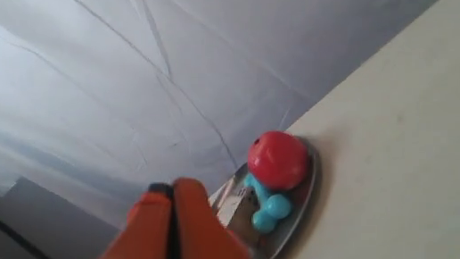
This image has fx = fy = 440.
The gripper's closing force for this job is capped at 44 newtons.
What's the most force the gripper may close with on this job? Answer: 44 newtons
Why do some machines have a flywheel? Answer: A flywheel stores rotational energy and helps keep the machine's speed steady.
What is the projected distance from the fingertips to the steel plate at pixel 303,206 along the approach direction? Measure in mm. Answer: approximately 345 millimetres
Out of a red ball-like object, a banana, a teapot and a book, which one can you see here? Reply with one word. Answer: Ball
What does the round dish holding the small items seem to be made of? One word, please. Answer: Metal
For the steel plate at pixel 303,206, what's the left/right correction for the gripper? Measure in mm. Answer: 157 millimetres to the right
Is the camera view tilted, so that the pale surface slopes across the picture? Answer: Yes, it is tilted.
